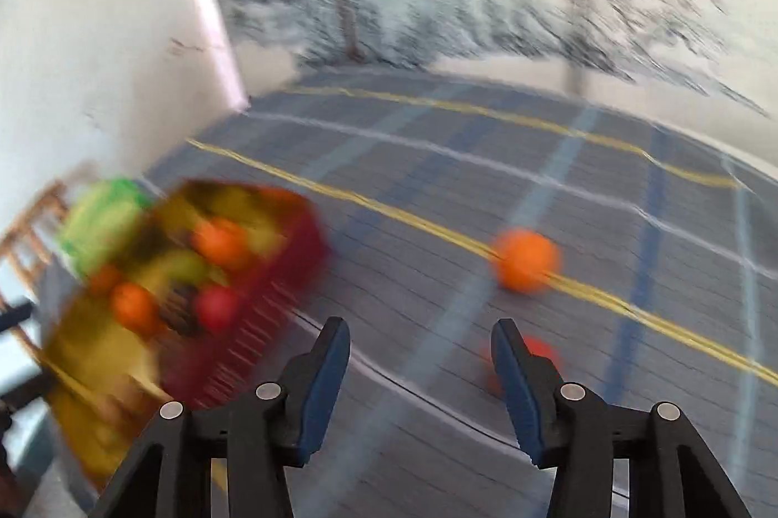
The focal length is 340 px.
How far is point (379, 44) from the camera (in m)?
0.665
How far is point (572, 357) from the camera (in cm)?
16.9
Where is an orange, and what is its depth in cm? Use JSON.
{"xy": [526, 259], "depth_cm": 19.1}
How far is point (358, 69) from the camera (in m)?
0.630
